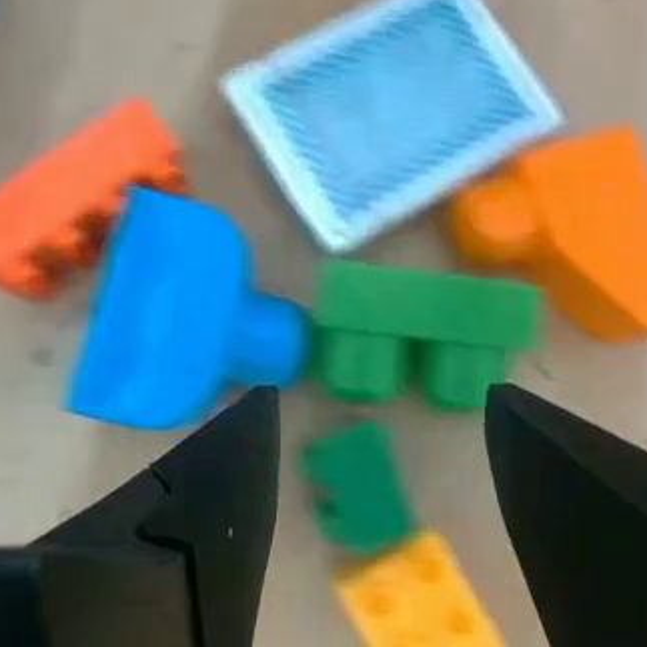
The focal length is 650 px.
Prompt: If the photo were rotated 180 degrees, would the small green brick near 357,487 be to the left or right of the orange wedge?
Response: right

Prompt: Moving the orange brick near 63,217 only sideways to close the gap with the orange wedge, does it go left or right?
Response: right

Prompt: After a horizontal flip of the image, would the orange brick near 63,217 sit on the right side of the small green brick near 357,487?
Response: yes

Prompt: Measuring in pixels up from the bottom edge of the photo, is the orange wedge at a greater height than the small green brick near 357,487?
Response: yes

